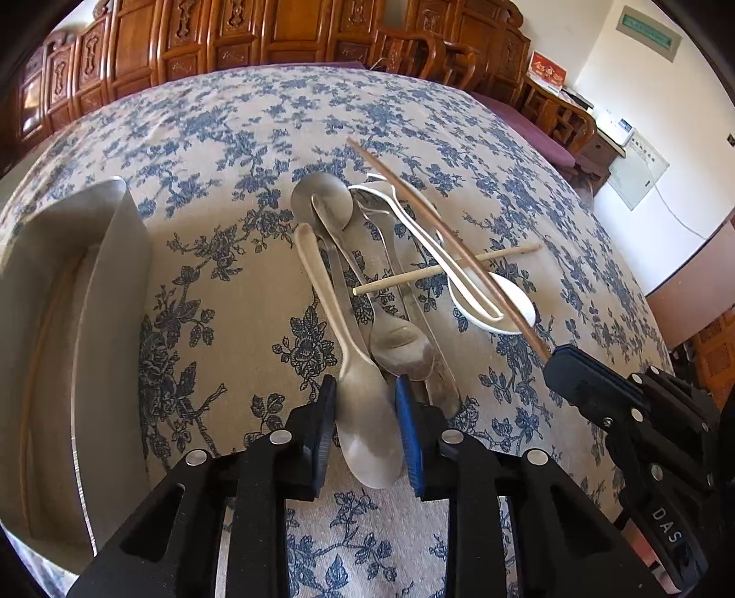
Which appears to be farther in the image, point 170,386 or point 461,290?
point 461,290

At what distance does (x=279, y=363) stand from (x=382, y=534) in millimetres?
99

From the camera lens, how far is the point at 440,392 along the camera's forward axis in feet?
0.467

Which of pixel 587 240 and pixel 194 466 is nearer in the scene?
pixel 194 466

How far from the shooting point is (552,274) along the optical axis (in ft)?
0.713

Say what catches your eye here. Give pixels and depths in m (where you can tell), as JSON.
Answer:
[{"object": "pale beige plastic spoon", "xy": [363, 413], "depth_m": 0.111}, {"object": "rectangular grey metal container", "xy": [115, 257]}]

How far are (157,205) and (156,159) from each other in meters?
0.089

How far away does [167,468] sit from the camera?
0.096 metres

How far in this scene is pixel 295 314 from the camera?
0.150 m

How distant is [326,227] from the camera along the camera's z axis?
180mm

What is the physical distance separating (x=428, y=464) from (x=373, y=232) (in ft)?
0.510

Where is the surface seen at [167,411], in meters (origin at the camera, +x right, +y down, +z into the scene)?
(-0.100, 0.049, 0.109)

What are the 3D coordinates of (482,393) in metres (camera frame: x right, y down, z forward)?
(0.066, 0.046, 0.148)

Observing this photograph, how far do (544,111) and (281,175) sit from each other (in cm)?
143.6

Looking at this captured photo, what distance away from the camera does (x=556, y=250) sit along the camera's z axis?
0.238m

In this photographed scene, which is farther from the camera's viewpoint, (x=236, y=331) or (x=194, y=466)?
(x=236, y=331)

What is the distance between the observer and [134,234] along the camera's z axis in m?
0.119

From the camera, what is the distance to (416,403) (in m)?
0.100
